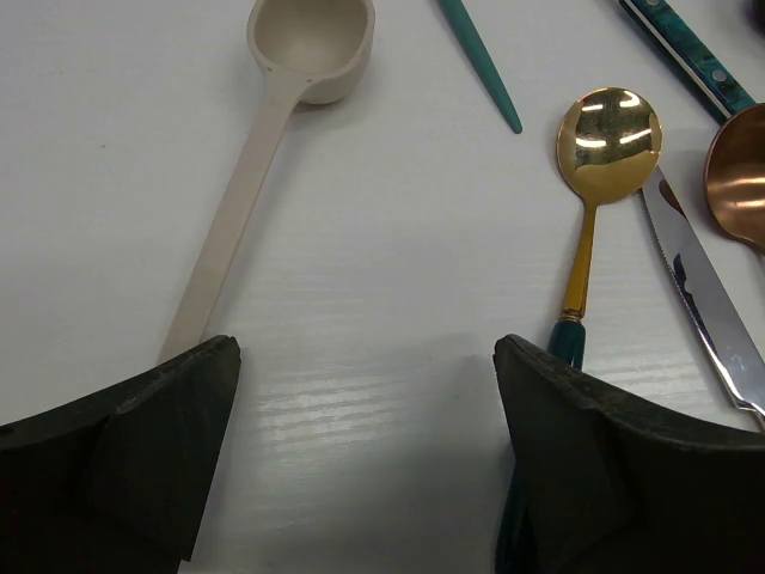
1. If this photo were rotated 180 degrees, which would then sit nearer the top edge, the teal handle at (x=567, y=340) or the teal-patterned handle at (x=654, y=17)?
The teal handle.
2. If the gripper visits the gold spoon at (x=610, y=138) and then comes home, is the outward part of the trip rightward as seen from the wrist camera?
Yes.
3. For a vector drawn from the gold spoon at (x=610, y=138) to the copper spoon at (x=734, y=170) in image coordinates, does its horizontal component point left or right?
Right.
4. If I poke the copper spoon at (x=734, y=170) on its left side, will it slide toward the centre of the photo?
No.
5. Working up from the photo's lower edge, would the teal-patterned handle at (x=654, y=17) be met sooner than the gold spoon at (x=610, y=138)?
No.
